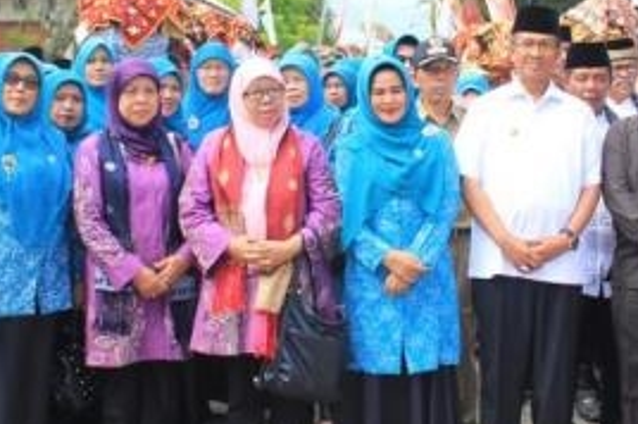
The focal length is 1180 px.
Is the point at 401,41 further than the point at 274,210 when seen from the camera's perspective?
Yes

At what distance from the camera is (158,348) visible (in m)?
4.64

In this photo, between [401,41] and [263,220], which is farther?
[401,41]

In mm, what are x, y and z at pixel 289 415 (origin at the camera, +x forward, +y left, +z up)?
(4622, 109, -773)

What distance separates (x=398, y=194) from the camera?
14.5ft

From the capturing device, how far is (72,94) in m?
4.97

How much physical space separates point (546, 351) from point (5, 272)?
208 cm

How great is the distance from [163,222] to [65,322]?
62 centimetres

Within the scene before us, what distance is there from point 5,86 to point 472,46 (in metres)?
4.15

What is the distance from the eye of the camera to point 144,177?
457 centimetres

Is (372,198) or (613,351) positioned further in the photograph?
(613,351)

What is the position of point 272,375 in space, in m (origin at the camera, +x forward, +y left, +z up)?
(4.35, 0.16, -0.58)

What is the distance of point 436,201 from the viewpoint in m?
4.45

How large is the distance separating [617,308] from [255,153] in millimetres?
1539

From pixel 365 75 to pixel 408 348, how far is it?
3.38 feet

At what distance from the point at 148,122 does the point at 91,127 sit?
1.33 metres

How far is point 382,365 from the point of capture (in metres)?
4.44

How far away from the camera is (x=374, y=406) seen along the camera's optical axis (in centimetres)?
454

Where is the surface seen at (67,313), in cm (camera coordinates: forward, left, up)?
(481, 99, -39)

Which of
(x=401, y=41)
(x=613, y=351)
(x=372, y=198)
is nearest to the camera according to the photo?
(x=372, y=198)

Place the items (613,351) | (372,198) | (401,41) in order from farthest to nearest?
(401,41) → (613,351) → (372,198)

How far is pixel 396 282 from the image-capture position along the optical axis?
171 inches

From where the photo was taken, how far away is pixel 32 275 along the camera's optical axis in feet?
15.1
